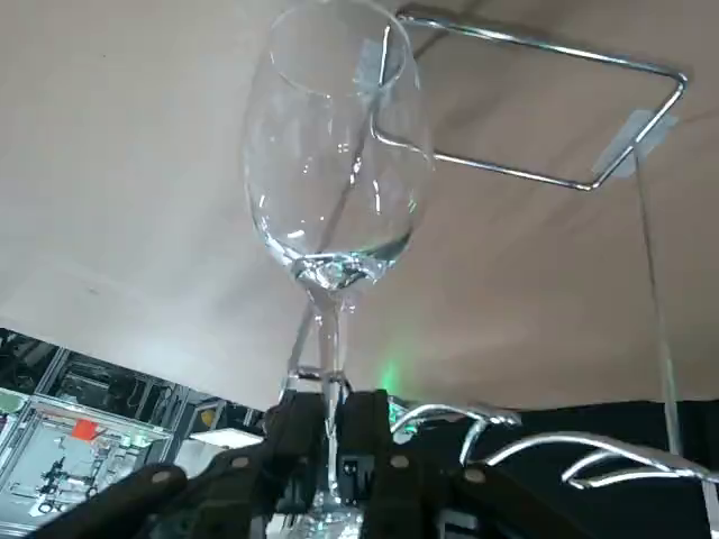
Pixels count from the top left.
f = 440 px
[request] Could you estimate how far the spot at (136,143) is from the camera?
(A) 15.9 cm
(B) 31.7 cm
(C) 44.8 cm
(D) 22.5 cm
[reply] (C)
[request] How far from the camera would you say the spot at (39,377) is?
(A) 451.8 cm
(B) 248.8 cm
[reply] (A)
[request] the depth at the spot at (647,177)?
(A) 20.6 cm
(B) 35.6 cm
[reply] (B)
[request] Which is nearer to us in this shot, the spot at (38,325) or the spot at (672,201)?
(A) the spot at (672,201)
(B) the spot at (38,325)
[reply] (A)
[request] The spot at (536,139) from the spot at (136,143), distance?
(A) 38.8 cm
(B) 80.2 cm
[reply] (A)
